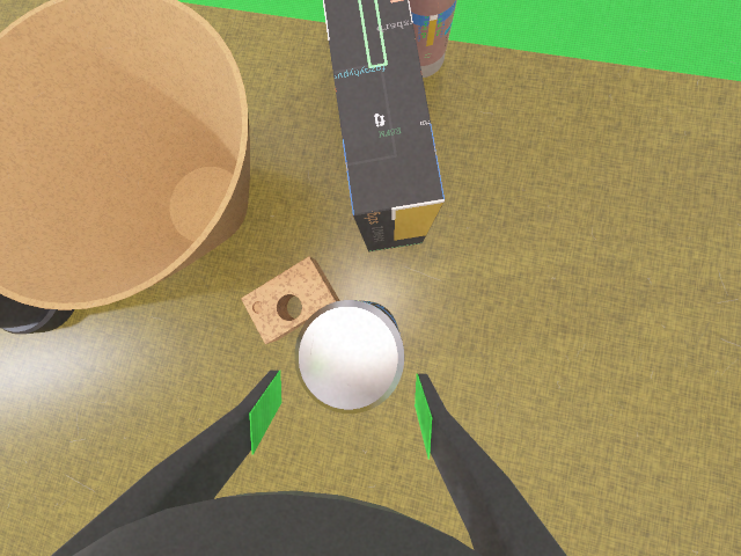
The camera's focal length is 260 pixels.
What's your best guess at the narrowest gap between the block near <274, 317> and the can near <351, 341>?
around 0.010 m
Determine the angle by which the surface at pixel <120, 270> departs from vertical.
around 30 deg
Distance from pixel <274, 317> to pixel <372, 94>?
around 0.202 m
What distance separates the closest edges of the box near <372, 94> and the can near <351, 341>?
around 0.053 m
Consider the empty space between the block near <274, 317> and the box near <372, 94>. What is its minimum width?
around 0.053 m
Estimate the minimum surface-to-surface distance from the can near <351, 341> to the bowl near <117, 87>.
around 0.083 m
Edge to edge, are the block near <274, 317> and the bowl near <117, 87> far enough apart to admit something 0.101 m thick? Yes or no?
no
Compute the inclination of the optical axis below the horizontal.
around 83 deg
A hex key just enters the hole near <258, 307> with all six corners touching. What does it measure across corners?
around 0.012 m
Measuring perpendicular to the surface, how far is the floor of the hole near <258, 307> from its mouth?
around 0.004 m
